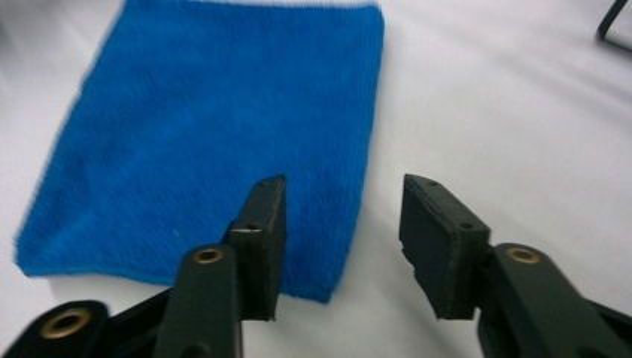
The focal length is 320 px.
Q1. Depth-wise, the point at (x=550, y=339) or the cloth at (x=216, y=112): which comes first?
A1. The point at (x=550, y=339), by the look of it.

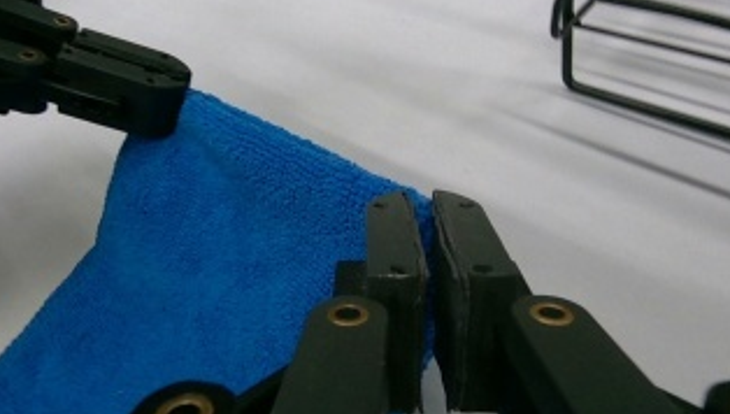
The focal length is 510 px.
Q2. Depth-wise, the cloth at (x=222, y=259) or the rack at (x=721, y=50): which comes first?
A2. The cloth, by the look of it.

